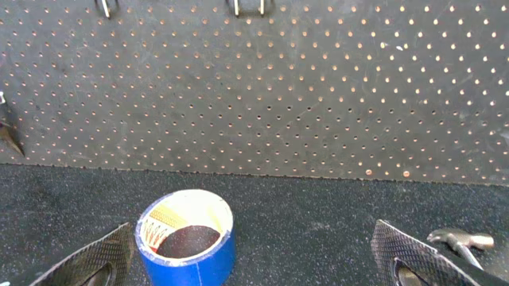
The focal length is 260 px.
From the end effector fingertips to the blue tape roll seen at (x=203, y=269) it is 14.3 centimetres.
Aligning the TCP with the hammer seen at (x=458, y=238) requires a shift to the right.
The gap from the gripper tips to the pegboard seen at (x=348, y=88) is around 26.1 centimetres.
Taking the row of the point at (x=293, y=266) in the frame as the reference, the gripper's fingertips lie above it.
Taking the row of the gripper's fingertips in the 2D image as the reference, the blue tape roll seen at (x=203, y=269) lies below it.
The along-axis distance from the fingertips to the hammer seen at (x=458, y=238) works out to 11.9 centimetres.
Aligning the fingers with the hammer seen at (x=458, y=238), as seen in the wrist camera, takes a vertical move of 13.6 centimetres down.
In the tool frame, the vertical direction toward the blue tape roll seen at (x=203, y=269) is down.
